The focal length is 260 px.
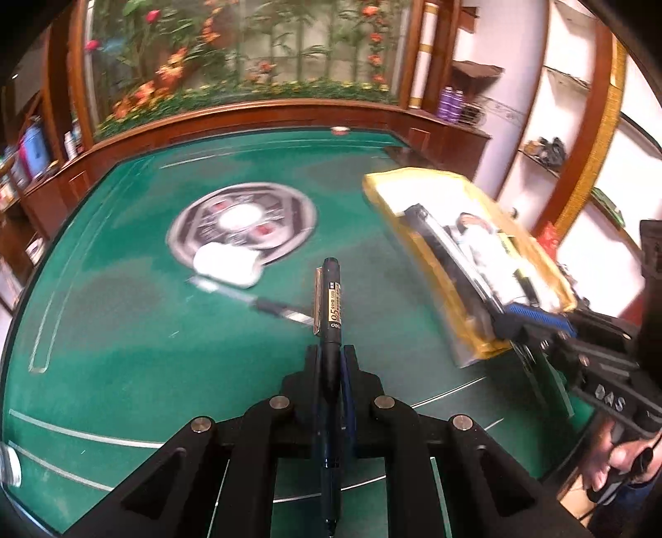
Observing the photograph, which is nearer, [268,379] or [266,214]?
[268,379]

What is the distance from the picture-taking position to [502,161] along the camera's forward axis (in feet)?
3.779

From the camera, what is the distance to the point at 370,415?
0.075 meters

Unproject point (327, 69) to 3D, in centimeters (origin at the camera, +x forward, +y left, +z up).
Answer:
(98.4, -0.4, 114.1)

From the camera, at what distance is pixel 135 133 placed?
820 millimetres

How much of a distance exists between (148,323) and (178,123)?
3.953ft

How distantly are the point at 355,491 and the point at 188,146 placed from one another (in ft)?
2.385

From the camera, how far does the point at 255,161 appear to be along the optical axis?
1.423 feet

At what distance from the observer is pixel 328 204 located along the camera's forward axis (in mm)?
343

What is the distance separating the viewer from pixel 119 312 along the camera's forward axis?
7.93 inches

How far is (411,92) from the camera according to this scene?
108.8 centimetres

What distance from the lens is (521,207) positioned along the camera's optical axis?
1080 millimetres

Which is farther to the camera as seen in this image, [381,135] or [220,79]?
[220,79]

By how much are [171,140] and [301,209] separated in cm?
114.1

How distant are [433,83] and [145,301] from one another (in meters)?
1.728

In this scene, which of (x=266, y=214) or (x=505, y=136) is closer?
(x=266, y=214)

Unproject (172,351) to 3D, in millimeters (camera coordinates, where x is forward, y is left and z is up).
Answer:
(186, 134, -57)

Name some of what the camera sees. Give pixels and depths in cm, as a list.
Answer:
- green tabletop (123,331): 19.0 cm
- round grey emblem (244,219): 30.8 cm
- white cylindrical container (225,265): 22.1 cm
- yellow-rimmed tray (413,177): 35.5 cm
- black gel pen (329,314): 13.3 cm
